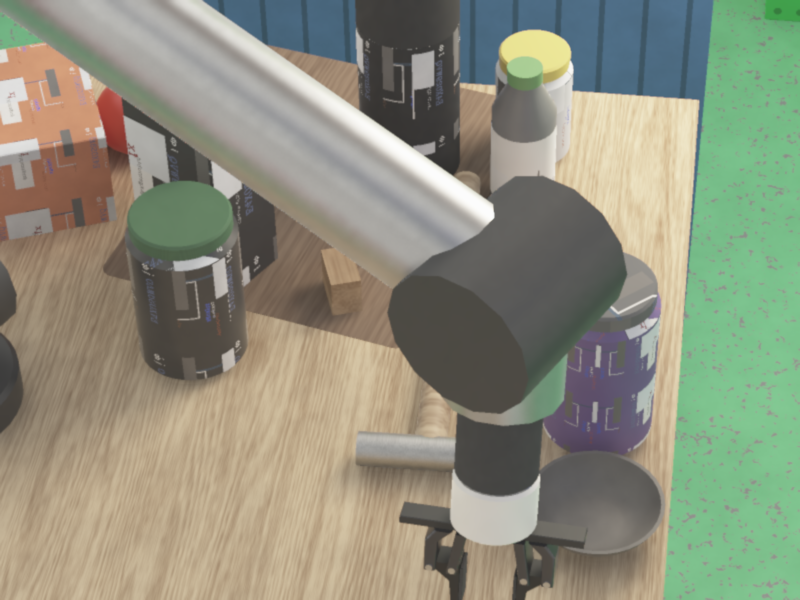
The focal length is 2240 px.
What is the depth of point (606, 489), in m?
1.70
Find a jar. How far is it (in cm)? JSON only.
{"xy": [613, 372], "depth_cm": 165.7}
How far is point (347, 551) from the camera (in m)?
1.67
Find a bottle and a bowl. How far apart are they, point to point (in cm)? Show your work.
Bottle: at (523, 125), depth ≈ 186.3 cm
Bowl: at (601, 500), depth ≈ 169.2 cm
Gap in the image plane ≈ 30.1 cm
Depth gap = 186.3 - 169.2 = 17.1 cm
Straight-line distance = √(gap in the image plane² + depth gap²) = √(30.1² + 17.1²) = 34.6 cm
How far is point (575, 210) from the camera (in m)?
1.34
